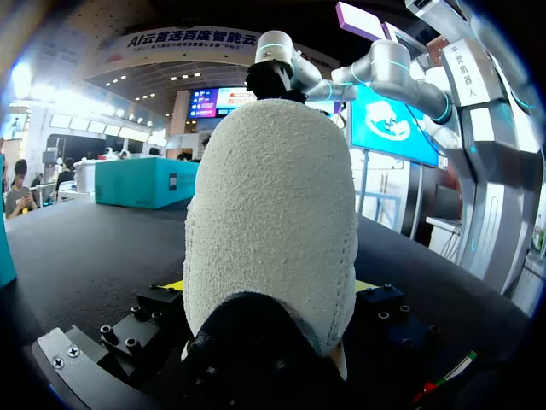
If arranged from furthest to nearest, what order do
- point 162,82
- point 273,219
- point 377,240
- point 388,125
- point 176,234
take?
point 162,82 > point 388,125 > point 377,240 > point 176,234 > point 273,219

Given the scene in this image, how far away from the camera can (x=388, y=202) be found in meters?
2.43

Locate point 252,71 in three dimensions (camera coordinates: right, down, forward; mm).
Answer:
(-38, -265, 273)

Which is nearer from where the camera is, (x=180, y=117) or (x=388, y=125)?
(x=388, y=125)

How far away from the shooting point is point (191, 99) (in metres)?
6.04

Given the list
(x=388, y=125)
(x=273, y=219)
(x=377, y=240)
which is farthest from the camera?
(x=388, y=125)

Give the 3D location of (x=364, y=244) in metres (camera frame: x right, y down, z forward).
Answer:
(0.175, 0.067, 0.304)

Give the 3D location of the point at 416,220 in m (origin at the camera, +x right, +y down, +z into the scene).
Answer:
(1.559, 0.126, 1.480)

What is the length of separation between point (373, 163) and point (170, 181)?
387.5 centimetres

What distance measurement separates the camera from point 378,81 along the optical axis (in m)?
0.32

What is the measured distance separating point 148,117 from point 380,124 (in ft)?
25.36

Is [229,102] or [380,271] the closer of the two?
[380,271]

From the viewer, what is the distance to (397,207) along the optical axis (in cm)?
202.8

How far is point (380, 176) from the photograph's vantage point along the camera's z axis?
3.20 meters

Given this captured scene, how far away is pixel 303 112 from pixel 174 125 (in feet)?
25.37

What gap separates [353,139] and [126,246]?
1.62 m

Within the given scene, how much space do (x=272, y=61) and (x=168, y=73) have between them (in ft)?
24.72

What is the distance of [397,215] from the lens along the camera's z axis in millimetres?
1960

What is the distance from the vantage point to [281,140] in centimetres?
5.6

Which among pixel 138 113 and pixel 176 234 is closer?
pixel 176 234

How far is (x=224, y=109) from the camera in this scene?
6430 millimetres

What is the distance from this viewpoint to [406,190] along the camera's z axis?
1.66 meters

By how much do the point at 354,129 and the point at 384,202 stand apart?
5.782ft
